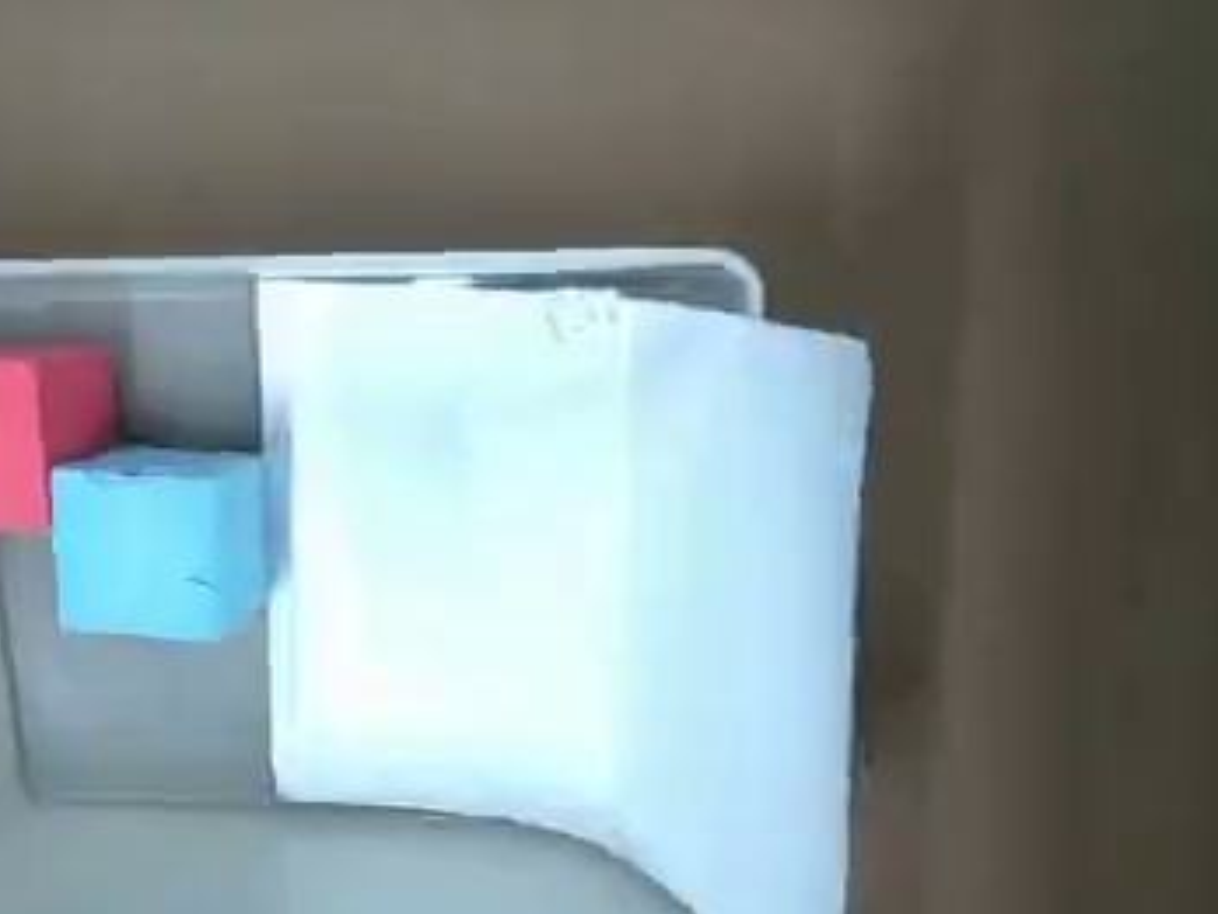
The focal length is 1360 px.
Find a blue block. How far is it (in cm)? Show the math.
Pixel: (159, 530)
Edges: (54, 542), (264, 542)
Size in the image = 264 − 54 = 210 px
Actual size ≈ 7.4 cm
Depth = focal length × actual size / size in the image = 1360 × 7.4 / 210 = 47.9 cm
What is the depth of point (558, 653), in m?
0.547
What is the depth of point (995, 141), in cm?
48.2
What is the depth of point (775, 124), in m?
0.487
